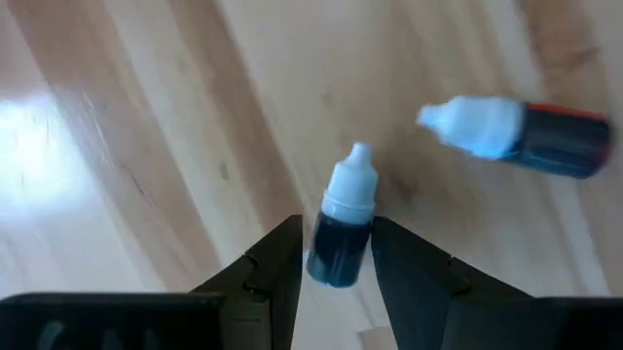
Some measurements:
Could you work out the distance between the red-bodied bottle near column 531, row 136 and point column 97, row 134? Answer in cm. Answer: about 16.5 centimeters
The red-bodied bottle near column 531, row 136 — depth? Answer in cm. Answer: about 8.7 centimeters
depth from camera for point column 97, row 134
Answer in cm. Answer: about 13.8 centimeters
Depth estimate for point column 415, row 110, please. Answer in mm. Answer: about 108 millimeters
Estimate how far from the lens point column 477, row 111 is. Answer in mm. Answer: about 91 millimeters
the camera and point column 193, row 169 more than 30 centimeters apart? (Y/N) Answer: N
